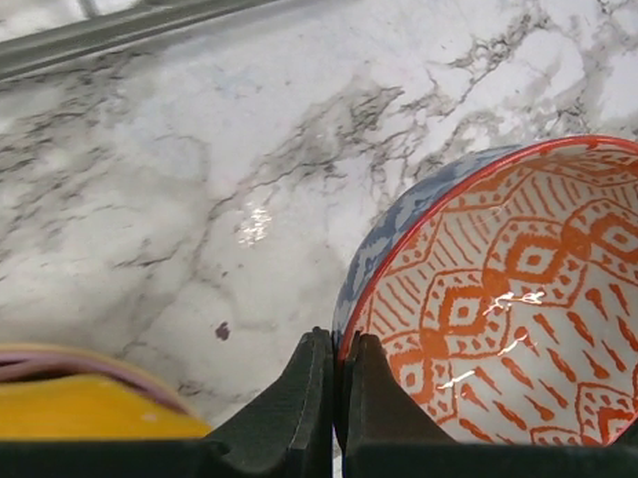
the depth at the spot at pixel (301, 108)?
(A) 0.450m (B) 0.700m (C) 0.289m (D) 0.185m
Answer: C
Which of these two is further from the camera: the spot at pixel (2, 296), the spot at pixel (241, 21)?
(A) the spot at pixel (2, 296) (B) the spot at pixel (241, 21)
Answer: B
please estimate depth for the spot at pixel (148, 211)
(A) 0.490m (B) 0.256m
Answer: B
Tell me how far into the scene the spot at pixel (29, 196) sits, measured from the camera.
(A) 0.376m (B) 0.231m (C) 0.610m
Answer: B
